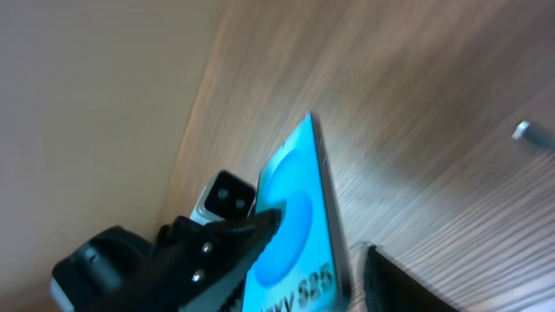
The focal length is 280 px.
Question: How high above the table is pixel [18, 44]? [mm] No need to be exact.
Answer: It's 308 mm up.

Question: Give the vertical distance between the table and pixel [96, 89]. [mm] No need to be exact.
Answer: It's 212 mm up.

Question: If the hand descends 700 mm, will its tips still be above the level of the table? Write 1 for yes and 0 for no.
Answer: 0

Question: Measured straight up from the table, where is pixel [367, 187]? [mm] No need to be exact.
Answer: It's 0 mm up.

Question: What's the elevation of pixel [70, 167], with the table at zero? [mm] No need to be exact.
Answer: It's 247 mm up.

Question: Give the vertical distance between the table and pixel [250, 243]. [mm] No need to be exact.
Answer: Its height is 288 mm.

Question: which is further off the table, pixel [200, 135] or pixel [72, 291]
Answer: Pixel [72, 291] is higher.

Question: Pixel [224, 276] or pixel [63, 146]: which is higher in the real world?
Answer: Pixel [224, 276] is higher.

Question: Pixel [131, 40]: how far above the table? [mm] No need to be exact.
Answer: It's 167 mm up.

